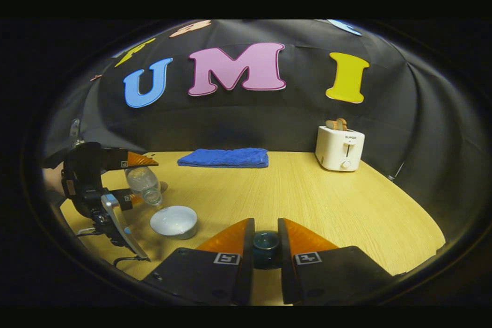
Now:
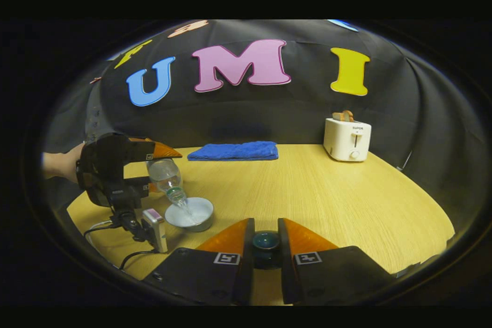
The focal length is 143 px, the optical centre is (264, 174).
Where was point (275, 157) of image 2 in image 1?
[265, 165]
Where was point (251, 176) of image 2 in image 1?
[240, 184]
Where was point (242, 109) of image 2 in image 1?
[235, 115]
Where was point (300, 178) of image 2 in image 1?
[289, 188]
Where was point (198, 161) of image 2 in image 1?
[188, 167]
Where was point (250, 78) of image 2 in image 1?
[244, 83]
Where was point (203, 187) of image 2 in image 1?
[191, 194]
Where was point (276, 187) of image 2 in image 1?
[263, 197]
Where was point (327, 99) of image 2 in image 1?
[321, 106]
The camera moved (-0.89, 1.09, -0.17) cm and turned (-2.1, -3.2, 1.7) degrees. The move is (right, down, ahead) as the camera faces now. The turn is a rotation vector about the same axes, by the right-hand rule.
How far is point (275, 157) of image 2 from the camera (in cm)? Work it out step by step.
In image 1: (265, 165)
Lens distortion: small
Without the rotation = (265, 165) rotated by (2.1, 3.2, -1.7) degrees = (273, 160)
Parallax in y = 160 − 157 = 3 px, too small to triangulate
Estimated depth ≈ 46.0 cm
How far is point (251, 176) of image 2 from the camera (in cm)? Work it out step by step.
In image 1: (240, 184)
Lens distortion: small
Without the rotation = (240, 184) rotated by (2.1, 3.2, -1.7) degrees = (248, 179)
Parallax in x = 248 − 251 = -3 px, too small to triangulate
Estimated depth ≈ 36.3 cm
